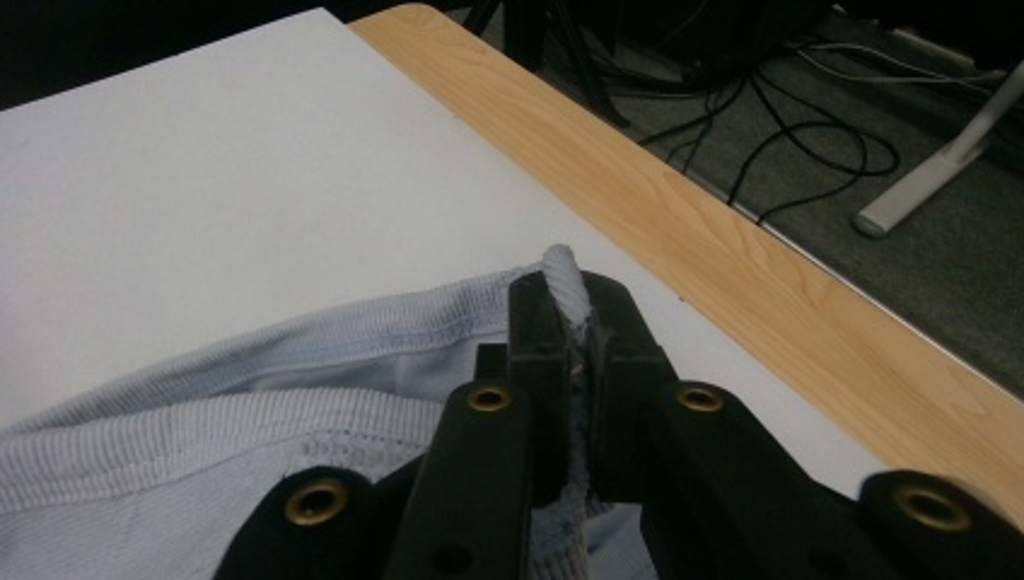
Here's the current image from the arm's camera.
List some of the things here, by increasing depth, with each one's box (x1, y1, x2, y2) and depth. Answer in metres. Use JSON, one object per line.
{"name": "white metal stand leg", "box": [853, 63, 1024, 237], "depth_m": 1.231}
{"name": "black cable", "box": [727, 70, 901, 225], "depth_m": 1.423}
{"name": "black cable", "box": [592, 51, 705, 99], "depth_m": 1.498}

